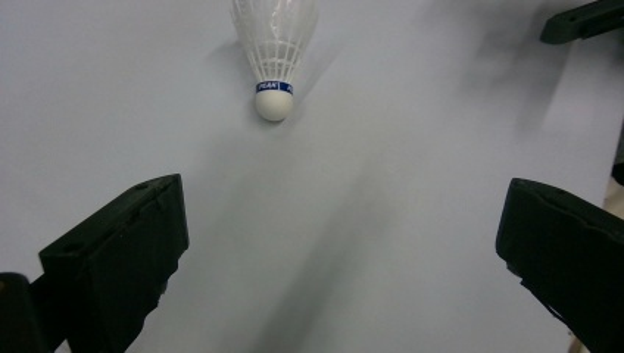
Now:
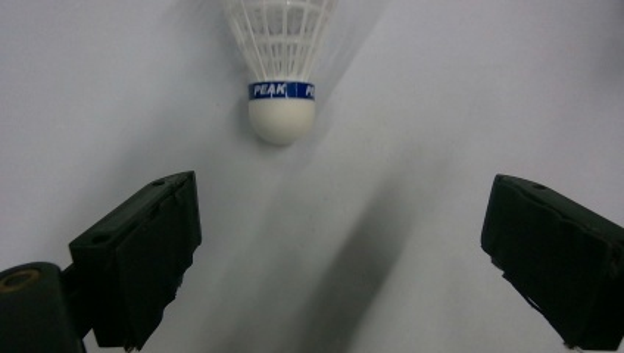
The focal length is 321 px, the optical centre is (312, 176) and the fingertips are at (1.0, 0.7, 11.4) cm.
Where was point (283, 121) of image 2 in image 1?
[276, 103]
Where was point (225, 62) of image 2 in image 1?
[242, 81]
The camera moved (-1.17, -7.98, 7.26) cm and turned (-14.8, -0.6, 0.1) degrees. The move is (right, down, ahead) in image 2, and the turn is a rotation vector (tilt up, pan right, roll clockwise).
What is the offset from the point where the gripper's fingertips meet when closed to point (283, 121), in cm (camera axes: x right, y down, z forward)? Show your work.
Same point in image 1: (276, 103)
Lens distortion: small
Corrected for the turn = (276, 103) rotated by (14.8, 0.6, -0.1) degrees = (276, 8)
Parallax in y = 8 - 121 = -113 px
Pixels from centre = 8 - 176 = -168 px
Depth = (focal length × move down - pixels from centre × move ahead) / parallax = (321 × (-7.98) - (-168) × 7.26) / (-113) = (-2561.58 - (-1219.68)) / (-113) = -1341.9 / (-113) = 11.9 cm
Right of the camera = (x - centre x) × depth / focal length = (283 - 312) × 11.9 / 321 = -1.1 cm
Down from the camera = (y - centre y) × depth / focal length = (121 - 176) × 11.9 / 321 = -2.0 cm
From the fingertips = (right, down, depth) - fingertips = (-1.1, -2.0, 11.9) - (1.0, 0.7, 11.4) = (-2.1, -2.7, 0.5) cm
Between the fingers? no
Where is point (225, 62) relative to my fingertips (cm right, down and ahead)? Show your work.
Same point in image 1: (242, 81)
Lens distortion: small
Corrected for the turn = (242, 81) rotated by (14.8, 0.6, -0.1) degrees = (237, -19)
Parallax in y = -19 - 62 = -81 px
Pixels from centre = -19 - 176 = -195 px
Depth = (focal length × move down - pixels from centre × move ahead) / parallax = (321 × (-7.98) - (-195) × 7.26) / (-81) = (-2561.58 - (-1415.7)) / (-81) = -1145.88 / (-81) = 14.1 cm
Right of the camera = (x - centre x) × depth / focal length = (225 - 312) × 14.1 / 321 = -3.8 cm
Down from the camera = (y - centre y) × depth / focal length = (62 - 176) × 14.1 / 321 = -5.0 cm
From the fingertips = (right, down, depth) - fingertips = (-3.8, -5.0, 14.1) - (1.0, 0.7, 11.4) = (-4.8, -5.7, 2.7) cm
Between the fingers? no
